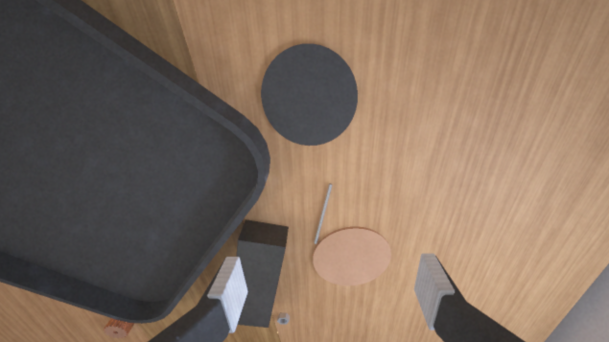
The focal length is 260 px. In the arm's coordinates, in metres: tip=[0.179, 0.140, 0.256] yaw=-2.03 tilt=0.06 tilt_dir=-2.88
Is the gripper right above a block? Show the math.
Block: at (260, 269)
Spot straight below the gripper: (320, 143)
Offset right in the image ≈ -0.073 m
Offset up in the image ≈ -0.130 m
Image right, in the arm's axes = (cos(yaw), sin(yaw)) = (cos(-2.03), sin(-2.03)) = (-0.443, -0.896)
Image up, in the arm's axes = (-sin(yaw), cos(yaw)) = (0.896, -0.443)
Move = offset right × image right + offset up × image up = -0.073 × (-0.443, -0.896) + (-0.130) × (0.896, -0.443) = (-0.084, 0.123) m
New position = tip + move = (0.179, 0.140) + (-0.084, 0.123) = (0.095, 0.263) m
Length of the move = √((-0.084)² + 0.123²) = 0.149 m
Lined up (within 0.02 m)? 0.149 ≥ 0.02, so no
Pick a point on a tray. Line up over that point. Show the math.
Tray: at (99, 154)
Spot straight below the gripper: (320, 143)
Offset right in the image ≈ -0.211 m
Offset up in the image ≈ -0.003 m
Image right, in the arm's axes = (cos(yaw), sin(yaw)) = (cos(-2.03), sin(-2.03)) = (-0.443, -0.896)
Image up, in the arm's axes = (-sin(yaw), cos(yaw)) = (0.896, -0.443)
Move = offset right × image right + offset up × image up = -0.211 × (-0.443, -0.896) + (-0.003) × (0.896, -0.443) = (0.091, 0.190) m
New position = tip + move = (0.179, 0.140) + (0.091, 0.190) = (0.270, 0.330) m
Length of the move = √(0.091² + 0.190²) = 0.211 m
Lined up to begin with (within 0.02 m)? 0.211 ≥ 0.02, so no
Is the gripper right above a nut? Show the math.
Nut: at (283, 318)
Spot straight below the gripper: (320, 143)
Offset right in the image ≈ -0.066 m
Offset up in the image ≈ -0.267 m
Image right, in the arm's axes = (cos(yaw), sin(yaw)) = (cos(-2.03), sin(-2.03)) = (-0.443, -0.896)
Image up, in the arm's axes = (-sin(yaw), cos(yaw)) = (0.896, -0.443)
Move = offset right × image right + offset up × image up = -0.066 × (-0.443, -0.896) + (-0.267) × (0.896, -0.443) = (-0.210, 0.177) m
New position = tip + move = (0.179, 0.140) + (-0.210, 0.177) = (-0.031, 0.317) m
Length of the move = √((-0.210)² + 0.177²) = 0.275 m
Lined up (within 0.02 m)? 0.275 ≥ 0.02, so no
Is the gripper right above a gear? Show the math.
Gear: at (118, 329)
Spot straight below the gripper: (320, 143)
Offset right in the image ≈ -0.298 m
Offset up in the image ≈ -0.258 m
Image right, in the arm's axes = (cos(yaw), sin(yaw)) = (cos(-2.03), sin(-2.03)) = (-0.443, -0.896)
Image up, in the arm's axes = (-sin(yaw), cos(yaw)) = (0.896, -0.443)
Move = offset right × image right + offset up × image up = -0.298 × (-0.443, -0.896) + (-0.258) × (0.896, -0.443) = (-0.099, 0.381) m
New position = tip + move = (0.179, 0.140) + (-0.099, 0.381) = (0.080, 0.521) m
Length of the move = √((-0.099)² + 0.381²) = 0.394 m
Lined up (within 0.02 m)? 0.394 ≥ 0.02, so no
